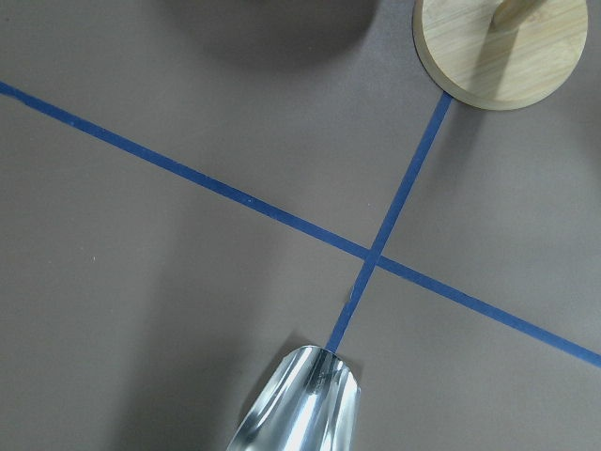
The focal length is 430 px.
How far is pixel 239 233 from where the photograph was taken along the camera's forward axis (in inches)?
14.82

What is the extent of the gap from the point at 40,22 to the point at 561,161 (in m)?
0.473

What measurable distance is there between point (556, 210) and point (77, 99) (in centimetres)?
43.0

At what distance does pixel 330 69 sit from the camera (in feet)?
1.249

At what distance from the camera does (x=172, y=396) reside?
372 mm

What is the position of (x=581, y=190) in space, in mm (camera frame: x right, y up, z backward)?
(247, 30, -381)

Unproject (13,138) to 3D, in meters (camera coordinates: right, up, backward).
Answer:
(-0.250, 0.074, -0.375)

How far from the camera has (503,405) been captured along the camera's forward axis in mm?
376

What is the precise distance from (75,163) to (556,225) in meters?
0.423

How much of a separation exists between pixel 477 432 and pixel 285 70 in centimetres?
35.6

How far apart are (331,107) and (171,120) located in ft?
0.458

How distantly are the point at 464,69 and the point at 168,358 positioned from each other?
0.354 meters

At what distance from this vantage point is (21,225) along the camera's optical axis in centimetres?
37.4

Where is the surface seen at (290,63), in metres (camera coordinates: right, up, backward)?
(-0.010, 0.141, -0.380)

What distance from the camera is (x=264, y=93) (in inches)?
14.94

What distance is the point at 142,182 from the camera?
14.81 inches

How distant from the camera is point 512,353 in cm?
37.7

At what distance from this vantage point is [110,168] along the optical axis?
1.234 feet
